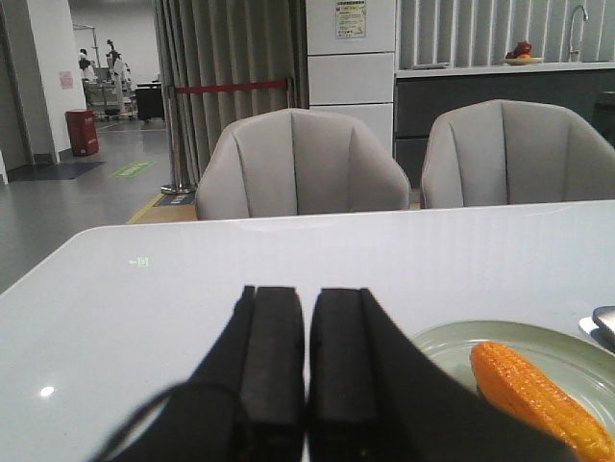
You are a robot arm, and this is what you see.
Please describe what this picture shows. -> The picture shows a white table with an orange object on a pale green plate, two light-coloured upholstered chairs behind it, dark gripper fingers in the foreground, and a curtain and cabinets in the background.
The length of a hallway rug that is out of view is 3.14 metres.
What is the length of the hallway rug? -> 3.14 metres
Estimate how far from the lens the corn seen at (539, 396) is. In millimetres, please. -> 328
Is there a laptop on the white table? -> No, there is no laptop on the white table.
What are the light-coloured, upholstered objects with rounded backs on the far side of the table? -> They are chairs.
